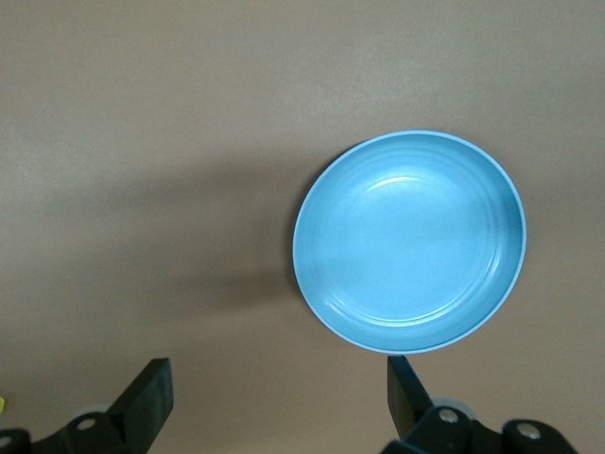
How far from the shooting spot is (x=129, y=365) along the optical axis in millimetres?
365

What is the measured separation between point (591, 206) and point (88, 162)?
0.45 metres

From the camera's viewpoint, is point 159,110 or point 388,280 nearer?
point 159,110

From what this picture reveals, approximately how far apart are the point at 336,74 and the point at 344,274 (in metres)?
0.17

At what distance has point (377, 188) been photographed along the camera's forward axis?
1.042ft

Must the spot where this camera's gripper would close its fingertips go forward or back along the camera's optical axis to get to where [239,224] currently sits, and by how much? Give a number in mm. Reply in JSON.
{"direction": "forward", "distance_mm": 166}

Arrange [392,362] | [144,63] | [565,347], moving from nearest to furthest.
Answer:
[392,362]
[144,63]
[565,347]

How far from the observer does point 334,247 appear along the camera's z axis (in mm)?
329

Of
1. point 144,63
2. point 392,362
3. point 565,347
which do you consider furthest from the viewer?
point 565,347

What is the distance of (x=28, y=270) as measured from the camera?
13.40 inches

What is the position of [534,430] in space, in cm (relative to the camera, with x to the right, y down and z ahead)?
(5.9, 5.2, 9.3)

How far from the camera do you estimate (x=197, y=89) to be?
30.2cm

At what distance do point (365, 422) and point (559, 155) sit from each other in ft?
1.04

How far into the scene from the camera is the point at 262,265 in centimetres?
33.9

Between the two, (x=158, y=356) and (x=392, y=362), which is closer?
(x=392, y=362)

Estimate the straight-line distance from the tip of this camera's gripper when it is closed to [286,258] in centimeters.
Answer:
17.7

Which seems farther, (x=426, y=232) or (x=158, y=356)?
(x=158, y=356)

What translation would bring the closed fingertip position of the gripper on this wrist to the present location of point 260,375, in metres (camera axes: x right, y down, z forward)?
(-0.034, 0.089, 0.205)

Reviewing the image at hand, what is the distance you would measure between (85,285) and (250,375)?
0.598 feet

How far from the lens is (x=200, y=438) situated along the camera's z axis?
0.39 metres

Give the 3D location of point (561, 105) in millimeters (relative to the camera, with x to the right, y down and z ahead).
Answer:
(215, -103, 304)

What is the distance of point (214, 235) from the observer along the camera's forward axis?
0.33 meters

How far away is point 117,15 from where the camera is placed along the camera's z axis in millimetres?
288

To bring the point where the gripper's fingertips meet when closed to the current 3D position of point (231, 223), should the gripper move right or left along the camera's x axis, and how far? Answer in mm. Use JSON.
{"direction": "left", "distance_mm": 55}

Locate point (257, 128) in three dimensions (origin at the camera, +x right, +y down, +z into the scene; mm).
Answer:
(-40, -85, 309)

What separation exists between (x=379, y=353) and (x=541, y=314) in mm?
160

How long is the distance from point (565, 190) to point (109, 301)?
43.3 centimetres
